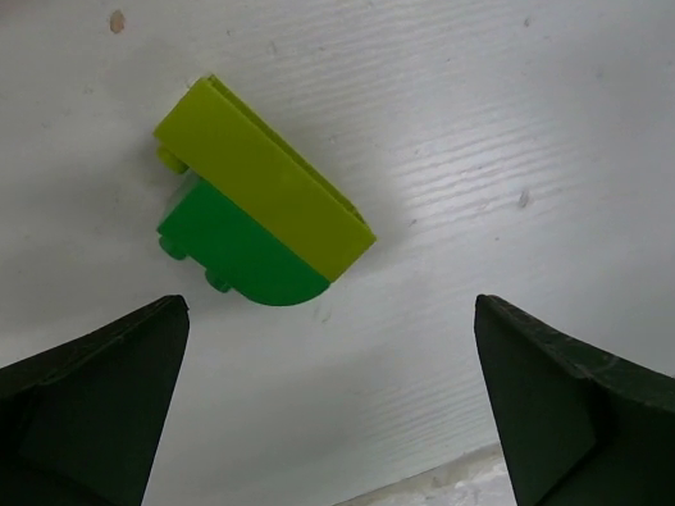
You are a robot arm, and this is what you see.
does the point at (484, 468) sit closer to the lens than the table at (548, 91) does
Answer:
No
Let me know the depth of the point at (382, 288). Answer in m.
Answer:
0.187
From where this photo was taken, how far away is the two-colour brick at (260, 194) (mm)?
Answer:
133
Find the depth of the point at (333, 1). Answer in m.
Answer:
0.147
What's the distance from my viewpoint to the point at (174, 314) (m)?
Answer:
0.144
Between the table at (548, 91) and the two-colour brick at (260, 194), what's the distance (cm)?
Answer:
10.6
